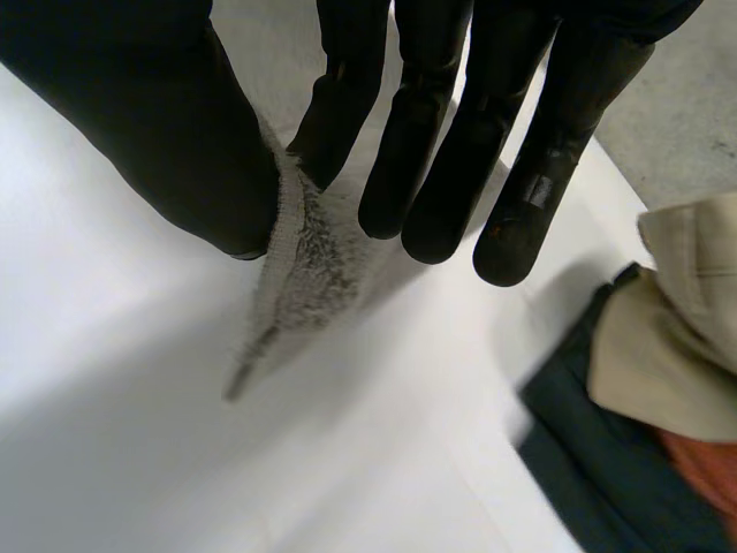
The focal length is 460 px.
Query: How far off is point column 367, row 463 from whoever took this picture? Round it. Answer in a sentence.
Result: Its depth is about 23 cm.
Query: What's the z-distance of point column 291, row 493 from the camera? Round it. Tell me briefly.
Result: Depth: 21 cm.
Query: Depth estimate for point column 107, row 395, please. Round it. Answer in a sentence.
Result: The depth is 19 cm.
